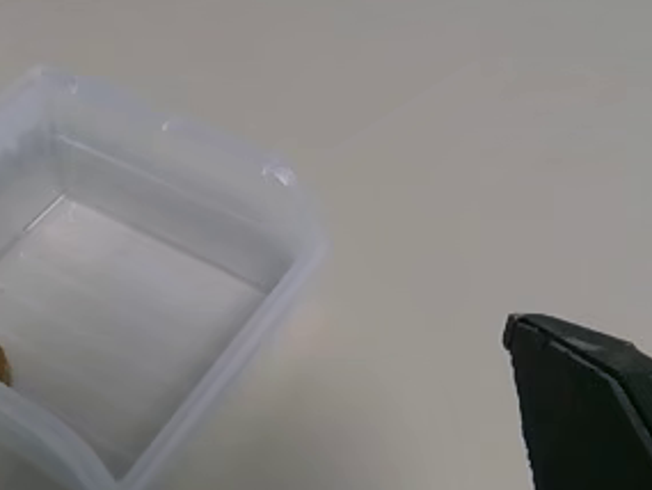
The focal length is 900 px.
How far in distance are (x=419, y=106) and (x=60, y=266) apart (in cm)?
14.2

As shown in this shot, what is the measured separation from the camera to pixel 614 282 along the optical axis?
28.1 cm

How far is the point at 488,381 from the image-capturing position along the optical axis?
25.5 centimetres

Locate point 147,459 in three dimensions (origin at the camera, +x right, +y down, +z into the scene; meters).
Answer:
(-0.044, 0.053, 0.218)

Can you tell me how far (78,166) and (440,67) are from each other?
14.2 cm

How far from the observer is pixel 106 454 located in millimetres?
232

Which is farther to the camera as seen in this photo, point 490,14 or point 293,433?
point 490,14

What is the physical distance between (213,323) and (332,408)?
4.5 centimetres

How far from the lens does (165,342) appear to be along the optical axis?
10.18 inches

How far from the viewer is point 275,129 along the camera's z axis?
0.324m

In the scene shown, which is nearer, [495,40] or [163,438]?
[163,438]

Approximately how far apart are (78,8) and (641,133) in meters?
0.226

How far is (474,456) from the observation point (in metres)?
0.238

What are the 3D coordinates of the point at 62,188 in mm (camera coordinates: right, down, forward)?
(-89, -19, 296)

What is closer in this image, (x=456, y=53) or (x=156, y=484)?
(x=156, y=484)

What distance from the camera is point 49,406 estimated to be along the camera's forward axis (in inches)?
9.48

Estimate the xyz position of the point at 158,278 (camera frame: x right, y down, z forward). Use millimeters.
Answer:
(-52, 10, 276)

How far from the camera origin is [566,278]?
0.281 metres

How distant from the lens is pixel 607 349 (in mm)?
112

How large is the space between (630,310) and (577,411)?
174 millimetres

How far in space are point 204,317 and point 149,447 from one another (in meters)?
0.053
